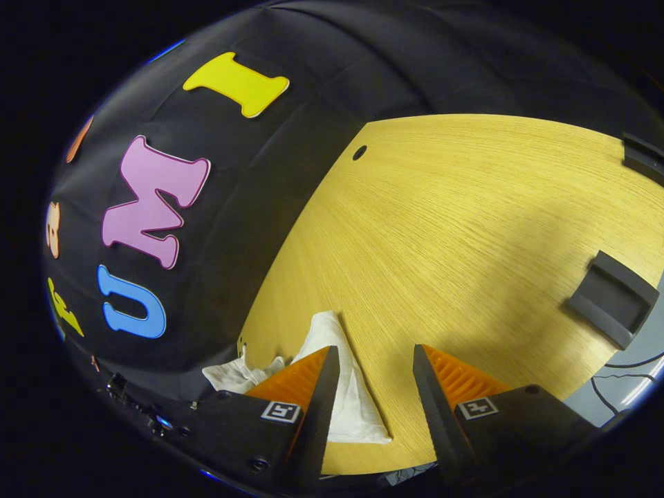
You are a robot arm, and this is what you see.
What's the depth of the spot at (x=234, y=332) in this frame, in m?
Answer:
0.81m
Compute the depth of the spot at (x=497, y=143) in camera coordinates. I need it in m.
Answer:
0.20m
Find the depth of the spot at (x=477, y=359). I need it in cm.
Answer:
14cm
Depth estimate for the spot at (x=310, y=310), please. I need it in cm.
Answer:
43cm
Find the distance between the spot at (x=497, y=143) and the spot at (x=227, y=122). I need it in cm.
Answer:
60cm
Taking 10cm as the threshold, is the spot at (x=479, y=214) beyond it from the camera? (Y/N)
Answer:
Y
